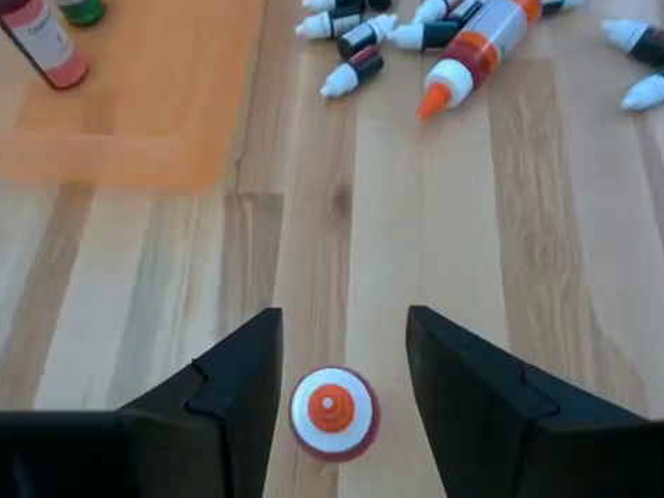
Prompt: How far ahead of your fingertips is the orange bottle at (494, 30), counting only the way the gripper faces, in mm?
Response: about 220 mm

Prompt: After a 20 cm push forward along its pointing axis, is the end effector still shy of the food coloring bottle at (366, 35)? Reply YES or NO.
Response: YES

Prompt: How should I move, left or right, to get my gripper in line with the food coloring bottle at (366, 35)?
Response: right

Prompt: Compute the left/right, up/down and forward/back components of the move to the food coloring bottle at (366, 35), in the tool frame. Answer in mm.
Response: 31 mm right / 89 mm up / 253 mm forward

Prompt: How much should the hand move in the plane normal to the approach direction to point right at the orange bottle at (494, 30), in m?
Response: 0.108 m right / 0.090 m up

